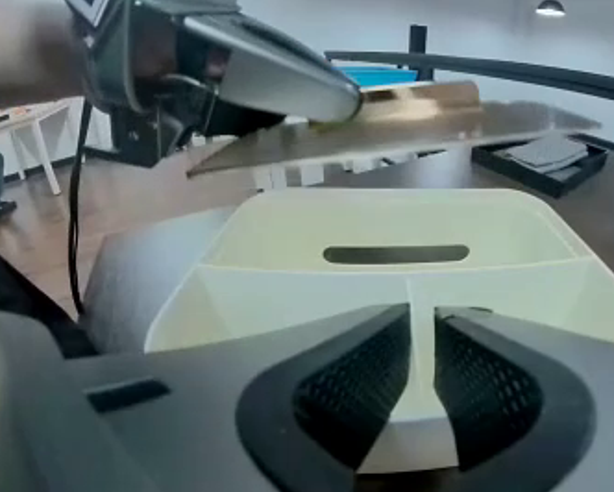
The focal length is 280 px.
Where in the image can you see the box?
[381, 254]

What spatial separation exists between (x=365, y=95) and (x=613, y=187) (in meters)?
0.591

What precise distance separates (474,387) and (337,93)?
0.145 meters

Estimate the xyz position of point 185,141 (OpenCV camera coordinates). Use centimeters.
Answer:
(-8.3, -6.3, 18.4)

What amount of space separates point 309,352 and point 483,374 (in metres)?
0.053

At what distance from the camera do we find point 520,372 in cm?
5.8

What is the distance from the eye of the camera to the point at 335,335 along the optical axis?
0.094 meters

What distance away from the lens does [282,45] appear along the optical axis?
0.159 m

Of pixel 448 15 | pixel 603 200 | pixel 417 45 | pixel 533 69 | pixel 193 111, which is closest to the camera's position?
pixel 193 111

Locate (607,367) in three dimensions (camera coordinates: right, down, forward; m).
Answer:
(0.067, 0.037, 0.043)

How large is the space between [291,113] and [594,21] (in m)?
5.645

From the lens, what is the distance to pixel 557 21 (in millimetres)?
2337

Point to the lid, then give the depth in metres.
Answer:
(381, 115), 0.146 metres

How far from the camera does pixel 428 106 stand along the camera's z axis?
0.139 meters

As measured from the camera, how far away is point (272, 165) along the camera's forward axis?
0.487ft

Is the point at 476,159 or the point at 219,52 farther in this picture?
the point at 476,159

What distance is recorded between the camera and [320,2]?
2.835 metres

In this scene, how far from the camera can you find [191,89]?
14.0 centimetres

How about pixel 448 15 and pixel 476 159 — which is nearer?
pixel 476 159
